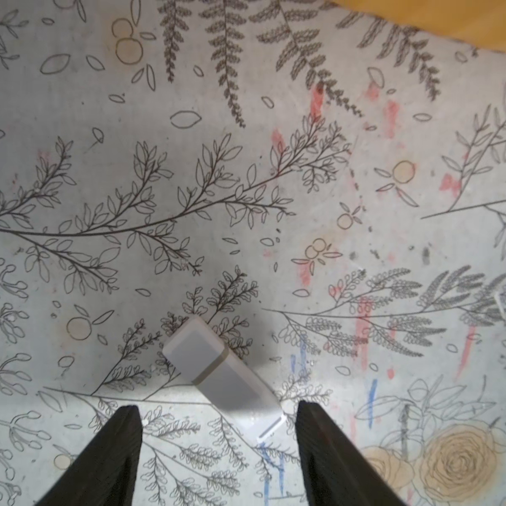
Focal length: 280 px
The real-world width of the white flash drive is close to 1.9 centimetres.
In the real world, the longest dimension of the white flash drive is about 5.4 centimetres.
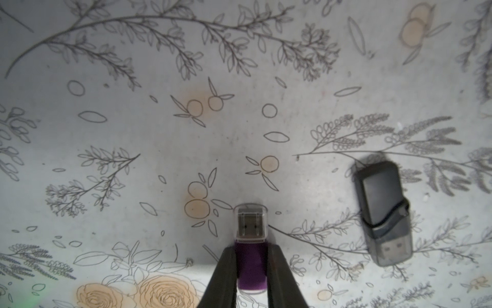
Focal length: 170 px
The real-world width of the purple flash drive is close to 1.6 centimetres.
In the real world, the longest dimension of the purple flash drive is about 4.5 centimetres.
